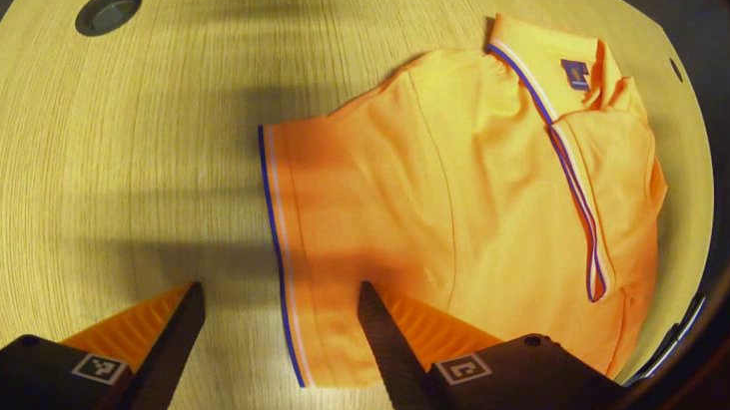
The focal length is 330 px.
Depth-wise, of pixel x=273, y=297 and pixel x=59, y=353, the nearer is pixel x=59, y=353.
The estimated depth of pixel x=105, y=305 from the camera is 5.2 inches.
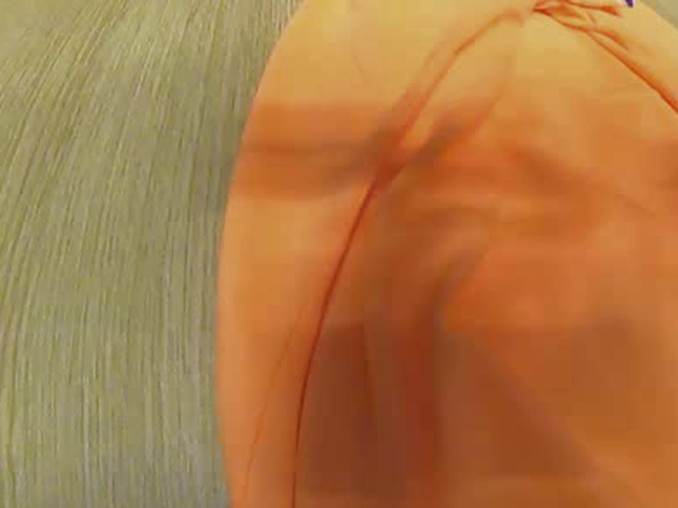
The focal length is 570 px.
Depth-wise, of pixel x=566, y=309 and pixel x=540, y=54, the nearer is pixel x=566, y=309.
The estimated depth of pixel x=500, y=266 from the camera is 6.4 inches.
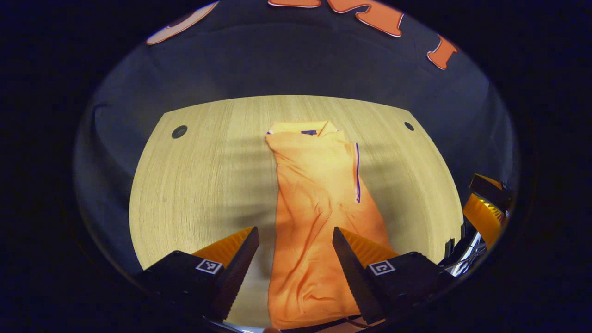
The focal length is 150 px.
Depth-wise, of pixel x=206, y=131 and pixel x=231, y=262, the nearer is pixel x=231, y=262.
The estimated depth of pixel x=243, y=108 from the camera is 16.7 inches.
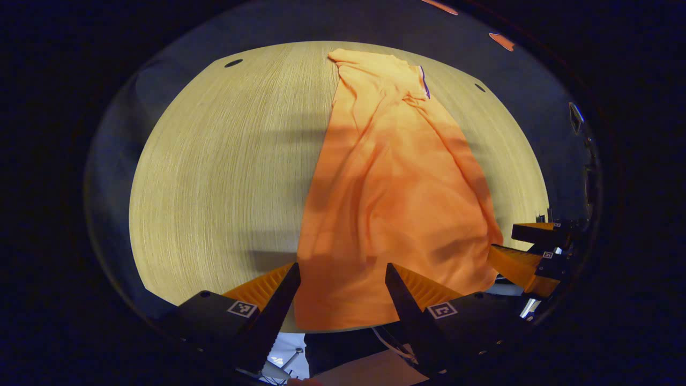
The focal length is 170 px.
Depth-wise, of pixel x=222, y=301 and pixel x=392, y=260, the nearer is pixel x=222, y=301.
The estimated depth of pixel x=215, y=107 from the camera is 8.0 inches.
